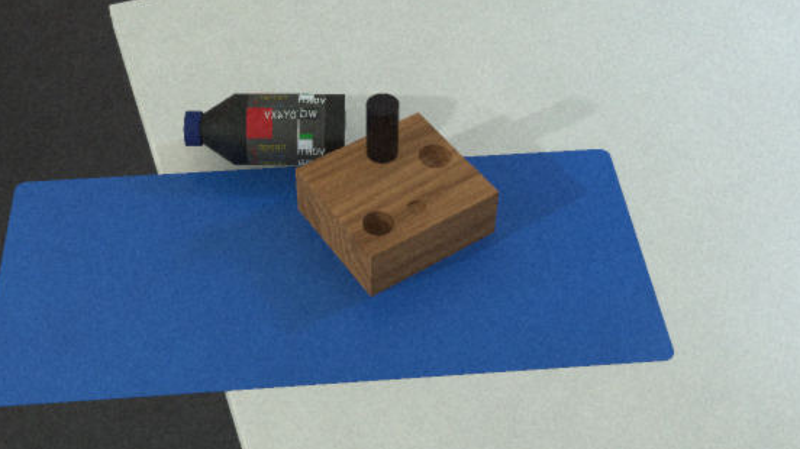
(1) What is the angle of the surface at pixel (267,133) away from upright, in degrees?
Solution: 37°
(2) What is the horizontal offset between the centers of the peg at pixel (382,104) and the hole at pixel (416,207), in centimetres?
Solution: 7 cm
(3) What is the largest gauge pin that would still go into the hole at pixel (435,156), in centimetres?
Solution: 3 cm
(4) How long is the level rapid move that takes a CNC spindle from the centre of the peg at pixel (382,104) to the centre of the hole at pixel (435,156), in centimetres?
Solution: 4 cm
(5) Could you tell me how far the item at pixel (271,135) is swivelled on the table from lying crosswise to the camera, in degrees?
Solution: 0°
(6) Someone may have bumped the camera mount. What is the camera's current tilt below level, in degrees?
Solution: 49°
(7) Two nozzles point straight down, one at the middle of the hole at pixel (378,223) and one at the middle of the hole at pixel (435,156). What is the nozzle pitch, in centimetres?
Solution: 9 cm
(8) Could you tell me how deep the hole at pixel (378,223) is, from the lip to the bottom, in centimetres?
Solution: 2 cm
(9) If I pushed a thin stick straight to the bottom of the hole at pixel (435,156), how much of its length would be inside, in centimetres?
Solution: 1 cm
